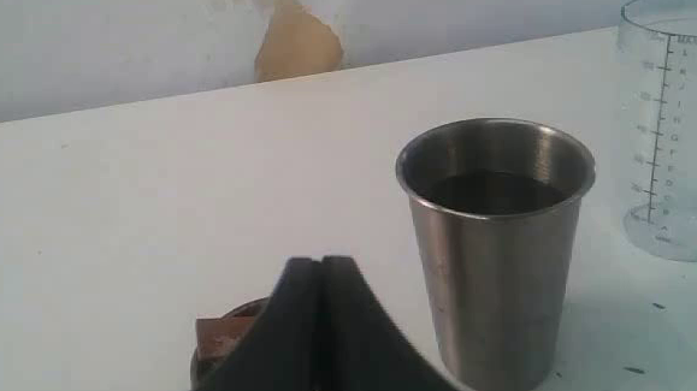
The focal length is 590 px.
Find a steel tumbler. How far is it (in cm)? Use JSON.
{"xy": [496, 249], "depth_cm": 24.5}
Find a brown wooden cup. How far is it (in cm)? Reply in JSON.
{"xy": [220, 343], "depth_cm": 25.6}
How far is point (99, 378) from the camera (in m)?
0.338
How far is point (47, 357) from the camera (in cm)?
35.7
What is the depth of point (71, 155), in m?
0.591
